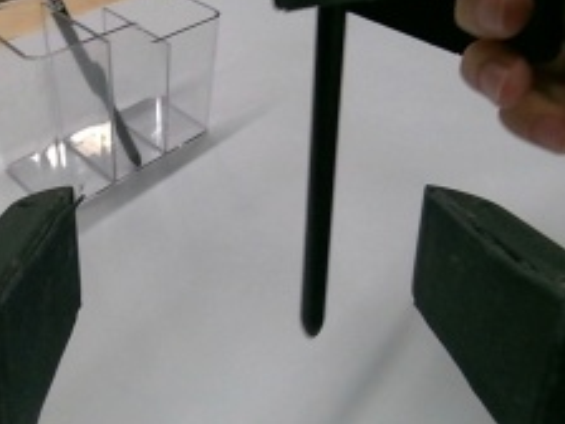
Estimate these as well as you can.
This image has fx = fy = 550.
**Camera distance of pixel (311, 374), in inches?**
10.1 inches

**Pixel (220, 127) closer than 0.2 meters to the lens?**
no

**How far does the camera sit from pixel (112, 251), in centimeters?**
28.6 centimeters

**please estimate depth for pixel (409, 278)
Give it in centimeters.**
30.8 centimeters

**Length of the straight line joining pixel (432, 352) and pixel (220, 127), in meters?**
0.197 meters

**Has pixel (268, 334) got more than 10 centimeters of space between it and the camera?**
yes

